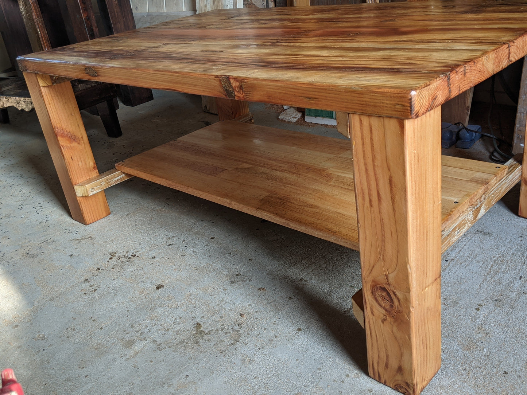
Find the distance between the lower wooden shelf at (x=302, y=178) and the camera.
(A) 2.55 m
(B) 0.56 m
(C) 0.93 m
(D) 1.54 m
Answer:
D
Can you measure the black electrical cable at (x=491, y=129) to the table leg at (x=67, y=144)?
(A) 0.17 m
(B) 0.60 m
(C) 0.32 m
(D) 1.13 m
Answer:
D
camera to the table leg at (x=67, y=144) distance pls
(A) 1.75 m
(B) 1.07 m
(C) 0.40 m
(D) 0.66 m
Answer:
A
How wide is the table leg at (x=67, y=144) where the fingers would close on it?
(A) 0.15 m
(B) 0.35 m
(C) 0.23 m
(D) 0.10 m
Answer:
D
From end to end, how long is the table leg at (x=67, y=144)?
(A) 0.79 m
(B) 0.39 m
Answer:
B
